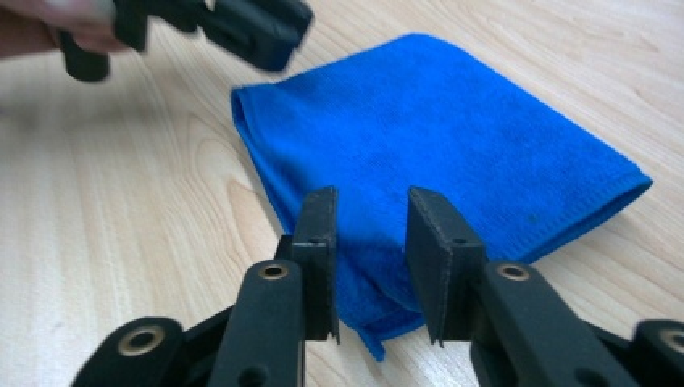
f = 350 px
[request] what is distance of the cloth seen at (436, 136) to the camera
A rough figure will do.
[reply] 0.18 metres
[request] How far is it from the surface at (66, 321) over to the surface at (583, 253)? A rough figure will do.
[reply] 0.23 metres
[request] Hey, which is nearer the camera, the surface at (412, 112) or the surface at (379, 189)?
[reply] The surface at (379, 189)
[request] How far is the surface at (583, 253) from where the picture was taken? A rough figure will do.
[reply] 0.15 metres
[request] Which of the surface at (536, 87) and the surface at (76, 92) is at the front, depth-wise?
[reply] The surface at (536, 87)
[request] Let me know whether the surface at (66, 321) is farther from the camera than 0.07 metres.
[reply] Yes
[request] What's the distance from my viewpoint to the surface at (55, 133)? A rough figure will do.
[reply] 0.23 metres
